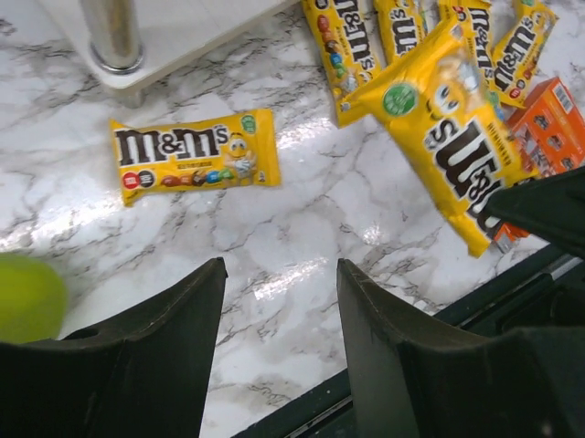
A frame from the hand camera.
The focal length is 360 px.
[request] If the image were mistakenly rotated 180 degrees, which side of centre would the orange pack @ 553,119 land on, right or left?
[reply] left
[request] If the camera panned right, would the orange pack @ 553,119's distance from the centre of the view grow?
[reply] no
[request] With pixel rows counted downward from the top edge, which has the larger row number, the yellow packet @ 448,128 or the metal shelf leg @ 114,36?
[reply] the yellow packet
[request] Sorting objects by depth in ascending order, with depth measured from the camera, which comes last, the orange pack @ 553,119 or the metal shelf leg @ 114,36?
[reply] the orange pack
[request] Cropping steadily from the right border, which object starts losing pixels first: the yellow packet @ 448,128 or the metal shelf leg @ 114,36?
[reply] the yellow packet
[request] If depth is the z coordinate along the optical axis, pointing away from the lens, is the depth of the metal shelf leg @ 114,36 higher than that of the orange pack @ 553,119?
[reply] no
